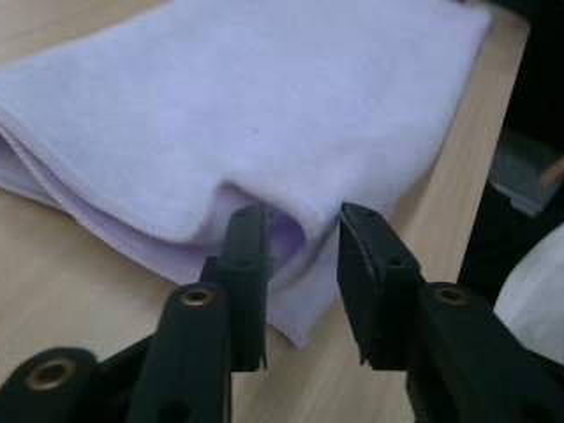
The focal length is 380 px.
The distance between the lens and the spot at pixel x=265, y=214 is 10.7cm.
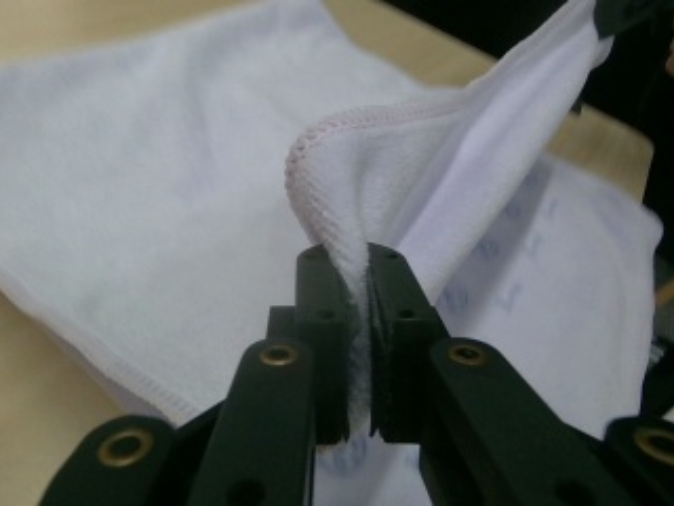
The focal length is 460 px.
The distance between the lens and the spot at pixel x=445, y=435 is 6.9cm.
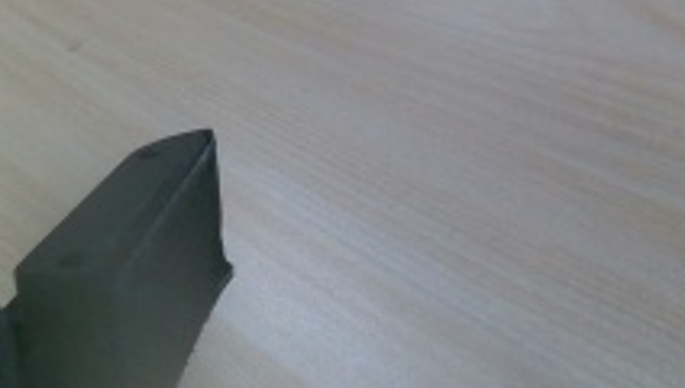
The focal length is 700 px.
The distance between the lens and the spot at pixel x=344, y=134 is 19.8cm.
